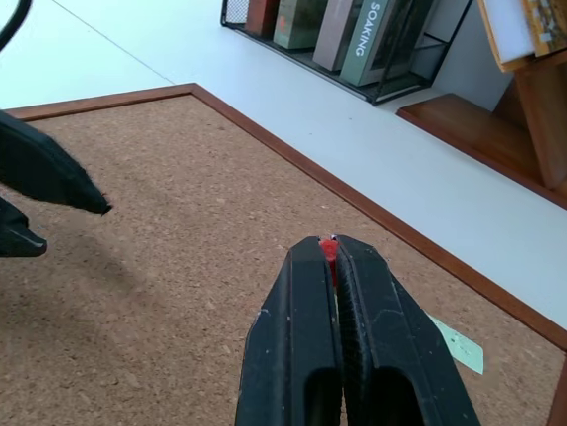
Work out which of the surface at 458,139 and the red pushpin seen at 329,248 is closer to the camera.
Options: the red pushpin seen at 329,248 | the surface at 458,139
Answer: the red pushpin seen at 329,248
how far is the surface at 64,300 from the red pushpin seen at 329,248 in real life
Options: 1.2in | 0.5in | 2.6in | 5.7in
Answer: 5.7in
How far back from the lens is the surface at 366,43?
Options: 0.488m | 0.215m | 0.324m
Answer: 0.488m
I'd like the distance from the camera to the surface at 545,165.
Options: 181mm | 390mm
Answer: 390mm
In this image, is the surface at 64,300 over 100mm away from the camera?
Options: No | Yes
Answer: Yes
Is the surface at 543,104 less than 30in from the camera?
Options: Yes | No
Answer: Yes
